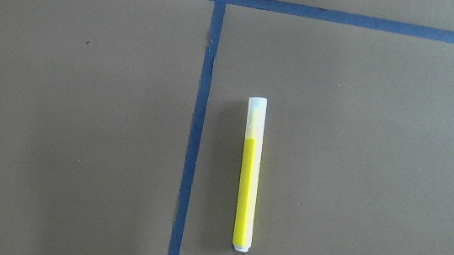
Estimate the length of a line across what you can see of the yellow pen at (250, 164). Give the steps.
Physical span: about 13.1 cm
Opposite edges: (240, 251), (258, 98)
Apparent span = sqrt((258 - 240)^2 + (251 - 98)^2) = 154 px
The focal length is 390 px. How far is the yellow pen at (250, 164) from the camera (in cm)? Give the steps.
Distance = focal length * physical span / apparent span = 390 * 13.1 / 154 = 33.2 cm
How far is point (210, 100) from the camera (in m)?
0.343
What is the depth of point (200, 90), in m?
0.344
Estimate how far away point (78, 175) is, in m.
0.346
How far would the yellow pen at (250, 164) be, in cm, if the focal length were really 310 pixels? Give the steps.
Distance = focal length * physical span / apparent span = 310 * 13.1 / 154 = 26.4 cm
